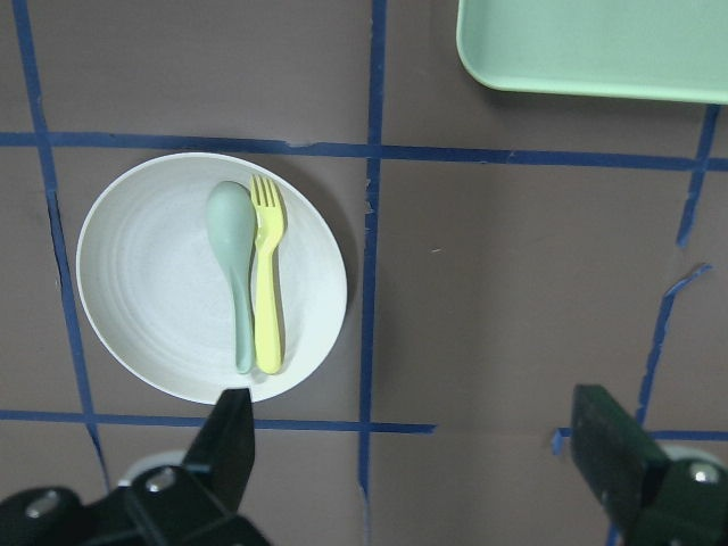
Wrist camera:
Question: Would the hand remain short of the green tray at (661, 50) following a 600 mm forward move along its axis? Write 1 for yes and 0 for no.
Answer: 0

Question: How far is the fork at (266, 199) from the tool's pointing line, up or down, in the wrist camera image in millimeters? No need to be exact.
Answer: Up 42 mm

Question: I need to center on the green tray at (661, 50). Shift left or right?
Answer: Right

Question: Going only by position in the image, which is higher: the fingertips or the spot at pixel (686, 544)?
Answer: The fingertips

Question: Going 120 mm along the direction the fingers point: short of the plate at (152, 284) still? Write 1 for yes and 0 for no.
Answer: 1

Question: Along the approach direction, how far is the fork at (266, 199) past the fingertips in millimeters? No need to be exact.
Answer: 244 mm

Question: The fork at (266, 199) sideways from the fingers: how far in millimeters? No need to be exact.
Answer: Left 95 mm

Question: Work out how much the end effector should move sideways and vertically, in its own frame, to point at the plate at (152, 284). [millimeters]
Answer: Left 192 mm, down 26 mm

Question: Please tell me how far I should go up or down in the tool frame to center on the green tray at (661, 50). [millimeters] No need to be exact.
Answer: Up 145 mm

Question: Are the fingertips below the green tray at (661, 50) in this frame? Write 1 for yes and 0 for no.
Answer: 1

